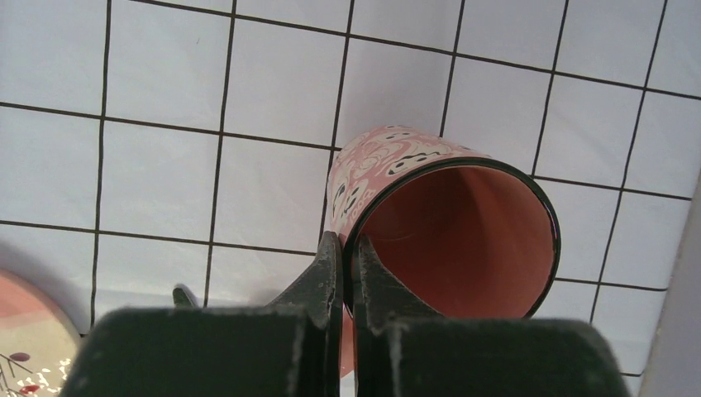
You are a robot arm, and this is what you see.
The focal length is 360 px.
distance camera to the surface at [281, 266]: 0.277 m
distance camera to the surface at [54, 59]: 0.240 m
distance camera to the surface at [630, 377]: 0.328 m
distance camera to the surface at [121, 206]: 0.258 m
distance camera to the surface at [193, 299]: 0.273 m
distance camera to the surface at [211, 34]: 0.248 m
